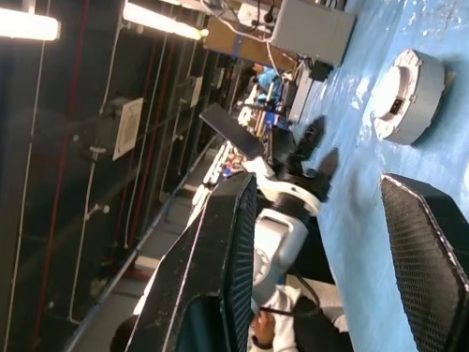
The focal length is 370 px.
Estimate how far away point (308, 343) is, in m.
1.06
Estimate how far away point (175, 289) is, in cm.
6.2
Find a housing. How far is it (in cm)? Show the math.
Pixel: (408, 96)
Opposite edges: (390, 141), (423, 53)
Span in pixels = sqrt((423 - 390)^2 + (141 - 53)^2) = 94 px
Real span ≈ 8.4 cm
Distance from the camera = focal length * real span / span in pixels = 370 * 8.4 / 94 = 33.1 cm
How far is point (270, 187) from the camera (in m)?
0.47
